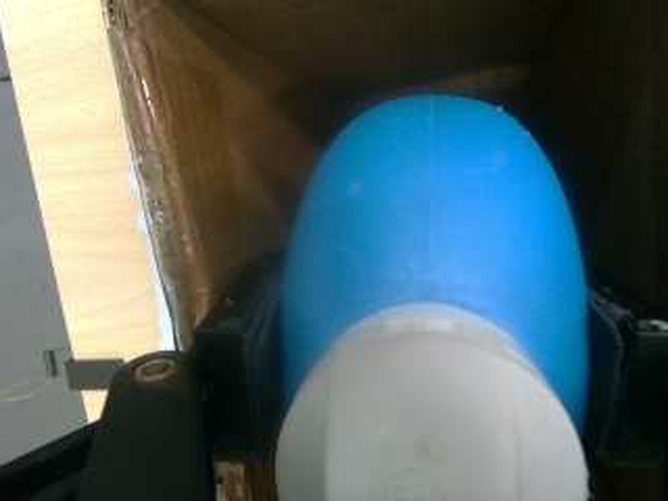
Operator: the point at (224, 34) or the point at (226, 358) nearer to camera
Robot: point at (226, 358)
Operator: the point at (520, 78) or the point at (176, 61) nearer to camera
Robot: point at (176, 61)
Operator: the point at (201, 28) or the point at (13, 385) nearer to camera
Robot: point at (201, 28)
